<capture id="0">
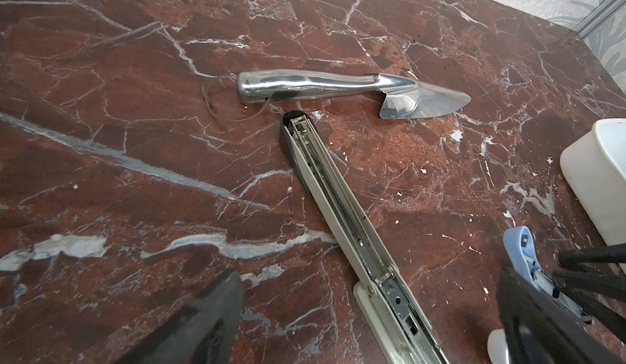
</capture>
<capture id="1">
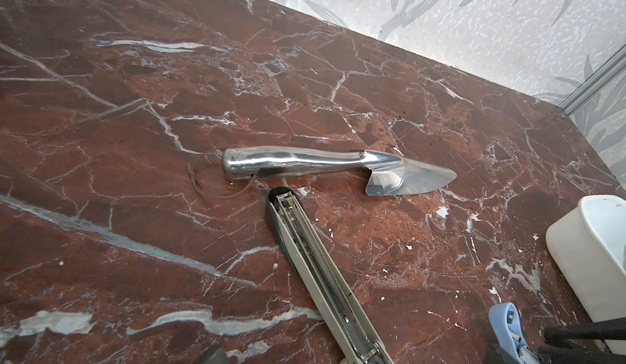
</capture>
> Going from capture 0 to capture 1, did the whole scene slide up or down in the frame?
down
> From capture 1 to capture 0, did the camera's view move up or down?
down
